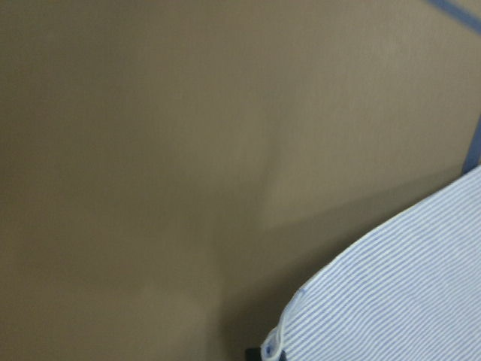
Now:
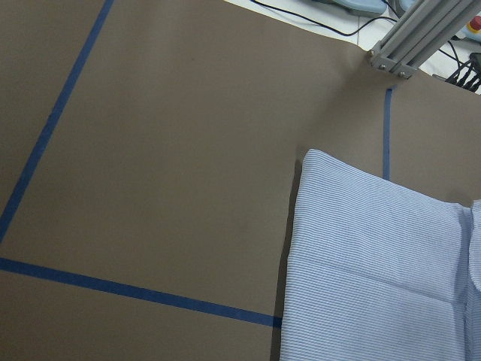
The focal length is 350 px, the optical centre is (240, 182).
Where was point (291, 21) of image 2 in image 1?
out of view
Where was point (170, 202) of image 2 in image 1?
out of view
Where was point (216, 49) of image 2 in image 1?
out of view
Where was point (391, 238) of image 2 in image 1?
out of view
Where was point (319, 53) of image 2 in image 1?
out of view
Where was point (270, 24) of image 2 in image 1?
out of view
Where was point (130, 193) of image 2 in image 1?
out of view
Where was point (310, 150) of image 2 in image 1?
out of view
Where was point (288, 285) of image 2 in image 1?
out of view
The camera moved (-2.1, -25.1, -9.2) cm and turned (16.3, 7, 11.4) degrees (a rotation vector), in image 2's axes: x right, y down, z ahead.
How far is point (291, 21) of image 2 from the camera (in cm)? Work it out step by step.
In image 1: out of view, so can't triangulate
Depth ≈ 65.9 cm
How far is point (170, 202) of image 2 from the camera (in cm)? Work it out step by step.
In image 1: out of view, so can't triangulate
Depth ≈ 36.5 cm
